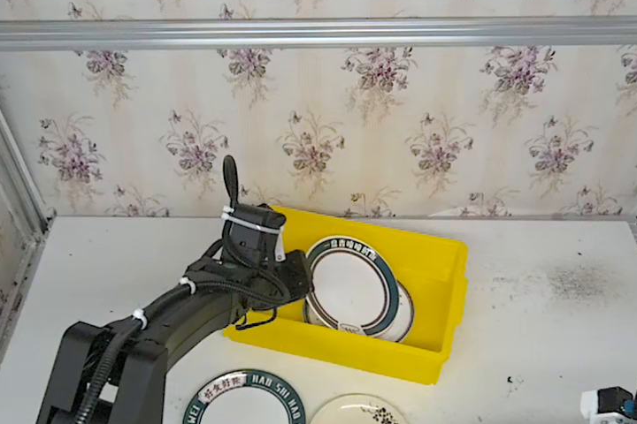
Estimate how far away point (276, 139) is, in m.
1.176
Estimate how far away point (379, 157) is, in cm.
120.2
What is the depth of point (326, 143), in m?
1.185
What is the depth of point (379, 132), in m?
1.163
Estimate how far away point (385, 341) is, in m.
1.024
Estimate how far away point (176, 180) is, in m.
1.220
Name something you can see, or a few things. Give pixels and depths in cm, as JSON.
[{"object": "white plate black outline", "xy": [400, 328], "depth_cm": 103.7}, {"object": "green-rimmed plate", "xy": [353, 287], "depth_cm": 108.1}, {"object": "yellow plastic bin", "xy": [436, 268], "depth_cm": 111.6}]
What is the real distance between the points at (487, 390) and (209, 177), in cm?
63.5
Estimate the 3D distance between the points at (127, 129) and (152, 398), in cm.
73.3
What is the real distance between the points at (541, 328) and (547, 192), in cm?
30.5
